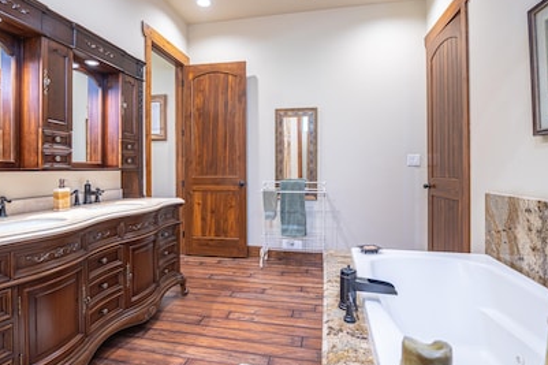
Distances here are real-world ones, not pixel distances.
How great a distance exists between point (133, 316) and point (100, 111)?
1.54 m

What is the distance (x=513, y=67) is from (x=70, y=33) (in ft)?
8.69

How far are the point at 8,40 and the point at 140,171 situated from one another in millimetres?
1400

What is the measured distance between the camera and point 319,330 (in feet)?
7.73

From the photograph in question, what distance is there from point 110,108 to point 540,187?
2787mm

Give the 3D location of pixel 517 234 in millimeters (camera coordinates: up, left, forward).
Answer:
(-257, -1236, 1842)

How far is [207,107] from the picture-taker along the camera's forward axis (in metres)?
3.87

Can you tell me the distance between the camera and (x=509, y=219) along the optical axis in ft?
6.29

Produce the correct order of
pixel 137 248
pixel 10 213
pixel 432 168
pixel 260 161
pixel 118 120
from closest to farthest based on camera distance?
pixel 10 213 < pixel 137 248 < pixel 118 120 < pixel 432 168 < pixel 260 161

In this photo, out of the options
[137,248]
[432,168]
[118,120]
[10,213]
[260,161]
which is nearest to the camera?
[10,213]

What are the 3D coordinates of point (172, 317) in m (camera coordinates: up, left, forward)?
(-0.97, 0.75, 2.44)

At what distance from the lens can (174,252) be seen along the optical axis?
267 cm

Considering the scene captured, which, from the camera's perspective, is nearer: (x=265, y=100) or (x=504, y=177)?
(x=504, y=177)

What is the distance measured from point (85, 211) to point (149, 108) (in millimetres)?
1423

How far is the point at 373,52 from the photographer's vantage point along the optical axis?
12.2ft

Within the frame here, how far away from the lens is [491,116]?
2.17 metres

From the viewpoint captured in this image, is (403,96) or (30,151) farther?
(403,96)

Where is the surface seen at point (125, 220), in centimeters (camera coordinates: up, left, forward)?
(-23, 91, 199)

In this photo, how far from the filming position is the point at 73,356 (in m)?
1.57

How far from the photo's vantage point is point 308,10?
12.4 ft

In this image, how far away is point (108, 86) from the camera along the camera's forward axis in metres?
2.55

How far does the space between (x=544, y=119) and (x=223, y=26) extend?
134 inches

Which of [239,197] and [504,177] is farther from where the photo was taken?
[239,197]
